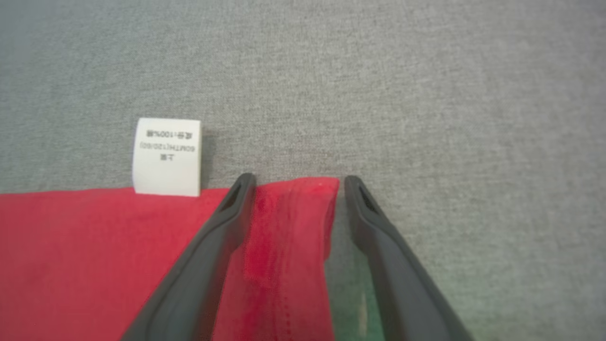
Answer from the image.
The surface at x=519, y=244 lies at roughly 8.3 cm from the camera.
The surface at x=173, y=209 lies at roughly 9.8 cm from the camera.
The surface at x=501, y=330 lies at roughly 7.8 cm from the camera.
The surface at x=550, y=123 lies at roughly 9.3 cm from the camera.
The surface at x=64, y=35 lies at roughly 14.7 cm from the camera.
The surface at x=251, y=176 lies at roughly 9.7 cm from the camera.
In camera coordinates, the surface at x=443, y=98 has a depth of 10.1 cm.
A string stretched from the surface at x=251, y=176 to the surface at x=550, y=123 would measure 12.9 cm.
